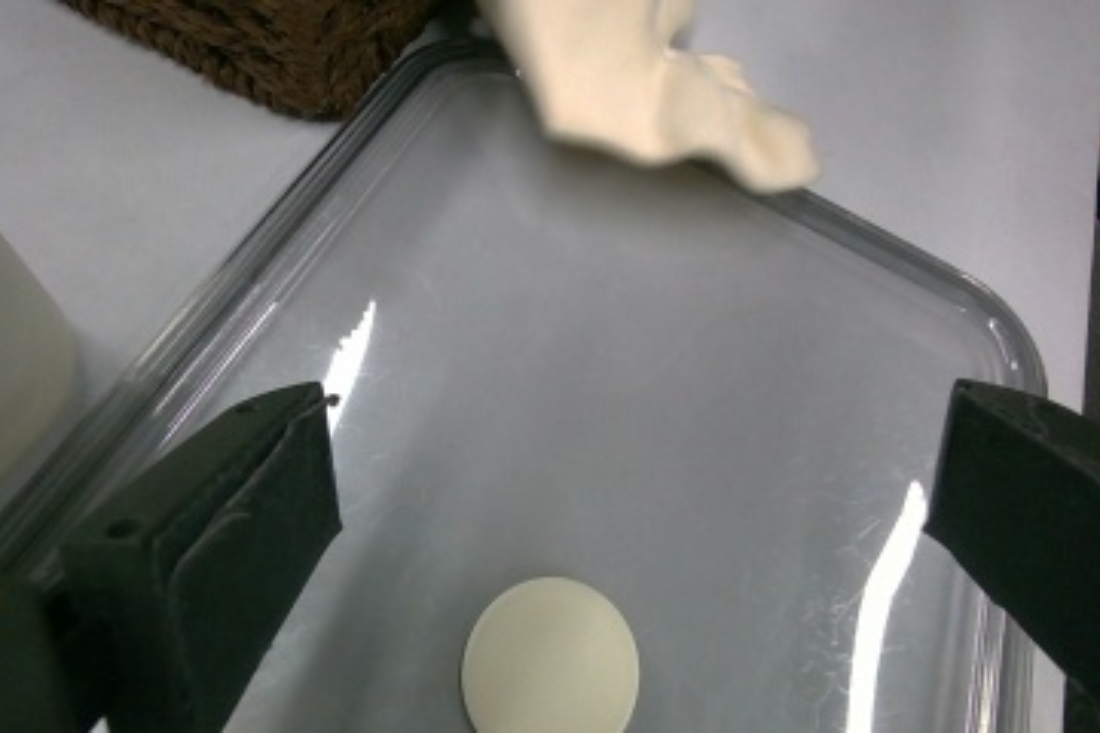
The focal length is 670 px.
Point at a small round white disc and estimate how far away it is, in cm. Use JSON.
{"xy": [551, 661], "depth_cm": 12.9}
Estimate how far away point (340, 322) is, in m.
0.152
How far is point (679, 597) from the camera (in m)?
0.145
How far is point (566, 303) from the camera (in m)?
0.168
